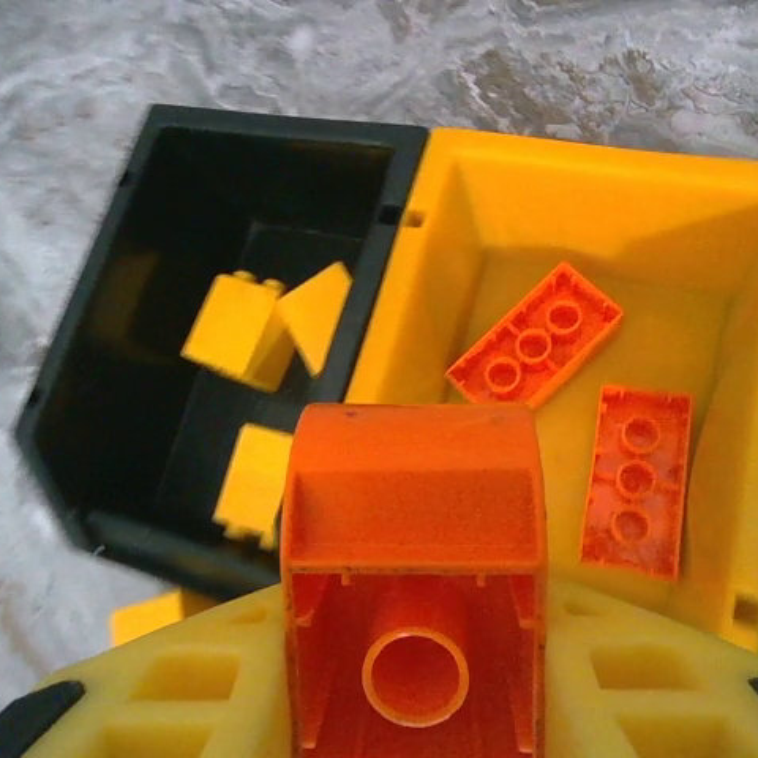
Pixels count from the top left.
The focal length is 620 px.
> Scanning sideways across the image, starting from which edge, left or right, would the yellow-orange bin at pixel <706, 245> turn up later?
left
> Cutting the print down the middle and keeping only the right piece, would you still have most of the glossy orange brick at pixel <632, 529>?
yes
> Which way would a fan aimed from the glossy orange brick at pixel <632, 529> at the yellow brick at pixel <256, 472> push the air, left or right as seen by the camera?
left
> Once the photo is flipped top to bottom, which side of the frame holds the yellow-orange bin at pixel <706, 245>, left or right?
right
